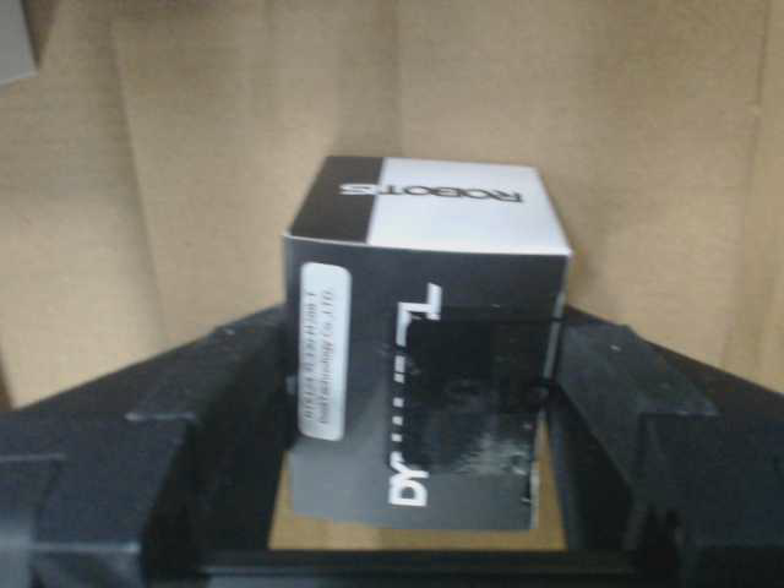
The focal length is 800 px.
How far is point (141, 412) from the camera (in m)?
0.095
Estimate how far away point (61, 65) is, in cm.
17.6
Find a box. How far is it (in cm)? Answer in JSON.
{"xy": [425, 266], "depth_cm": 13.0}
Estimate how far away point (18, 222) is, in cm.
19.2
